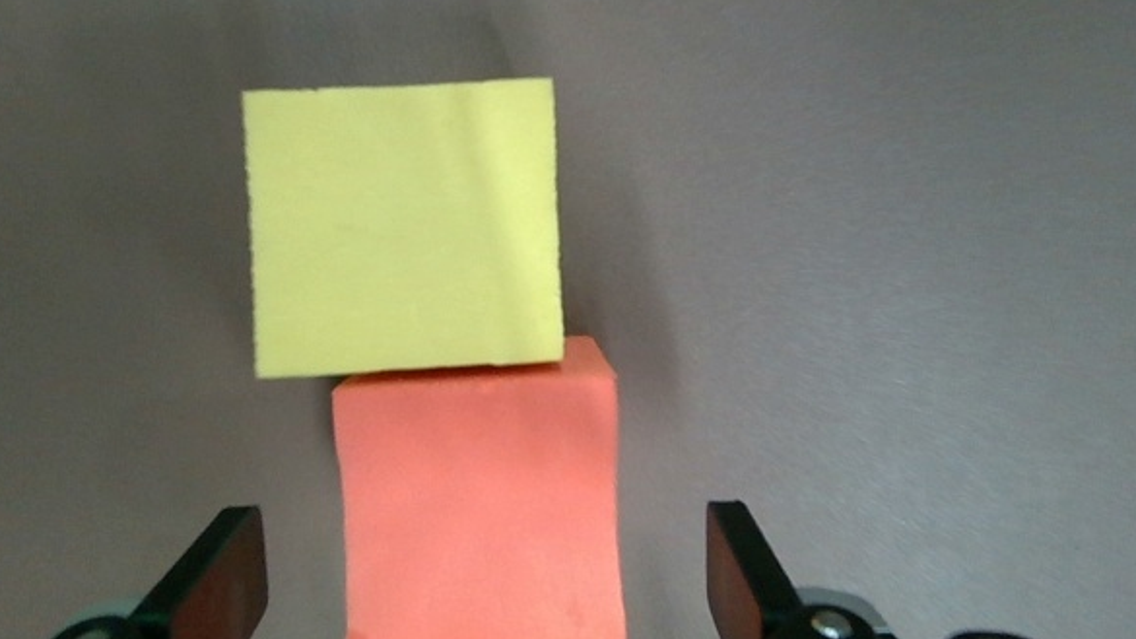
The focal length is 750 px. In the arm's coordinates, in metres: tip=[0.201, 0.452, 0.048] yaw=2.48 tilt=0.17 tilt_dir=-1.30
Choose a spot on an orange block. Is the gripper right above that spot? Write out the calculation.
Orange block: at (478, 470)
Spot straight below the gripper: (487, 515)
Offset right in the image: about 0.001 m
Offset up in the image: about 0.015 m
Image right, in the arm's axes = (cos(yaw), sin(yaw)) = (cos(2.48), sin(2.48)) = (-0.789, 0.614)
Image up, in the arm's axes = (-sin(yaw), cos(yaw)) = (-0.614, -0.789)
Move = offset right * image right + offset up * image up = 0.001 * (-0.789, 0.614) + 0.015 * (-0.614, -0.789) = (-0.010, -0.011) m
Target = tip + move = (0.201, 0.452) + (-0.010, -0.011) = (0.191, 0.441) m
Length of the move = sqrt((-0.010)^2 + (-0.011)^2) = 0.015 m
Lined up (within 0.02 m)? 0.015 < 0.02, so yes
